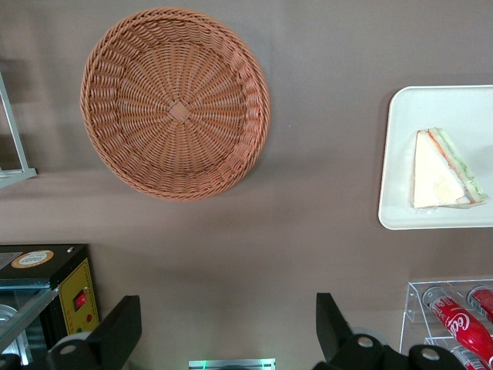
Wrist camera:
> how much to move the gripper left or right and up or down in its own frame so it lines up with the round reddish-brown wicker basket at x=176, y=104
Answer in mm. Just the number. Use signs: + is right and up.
(-109, 137)
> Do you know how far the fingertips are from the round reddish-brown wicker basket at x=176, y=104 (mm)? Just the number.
408
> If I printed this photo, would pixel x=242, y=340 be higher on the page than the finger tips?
no
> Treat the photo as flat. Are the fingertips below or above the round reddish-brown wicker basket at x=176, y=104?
below
